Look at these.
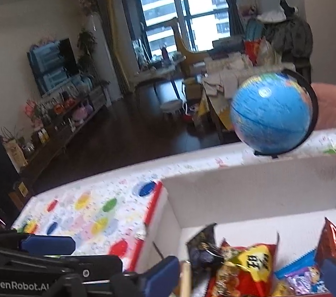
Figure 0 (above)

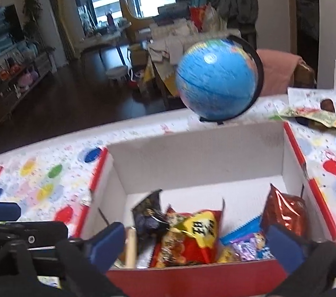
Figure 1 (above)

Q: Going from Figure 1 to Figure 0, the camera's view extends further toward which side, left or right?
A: left
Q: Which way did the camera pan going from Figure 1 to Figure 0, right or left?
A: left
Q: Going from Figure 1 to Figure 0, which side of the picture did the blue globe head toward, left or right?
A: right
